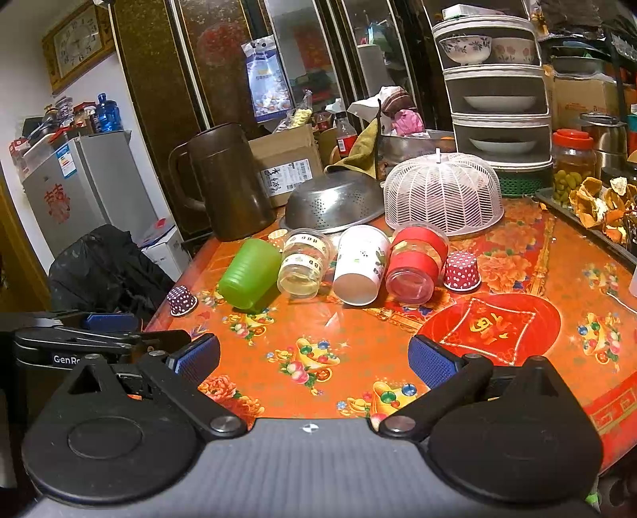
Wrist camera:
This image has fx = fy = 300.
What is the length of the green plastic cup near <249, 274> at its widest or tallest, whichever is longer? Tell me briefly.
Probably 94 millimeters.
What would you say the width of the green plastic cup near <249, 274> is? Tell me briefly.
61 millimeters wide.
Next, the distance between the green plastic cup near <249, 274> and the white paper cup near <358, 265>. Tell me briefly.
The distance is about 139 millimeters.
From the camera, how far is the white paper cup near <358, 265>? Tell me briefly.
Roughly 306 millimeters from the viewpoint.
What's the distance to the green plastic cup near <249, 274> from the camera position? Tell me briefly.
Somewhere near 363 millimeters.
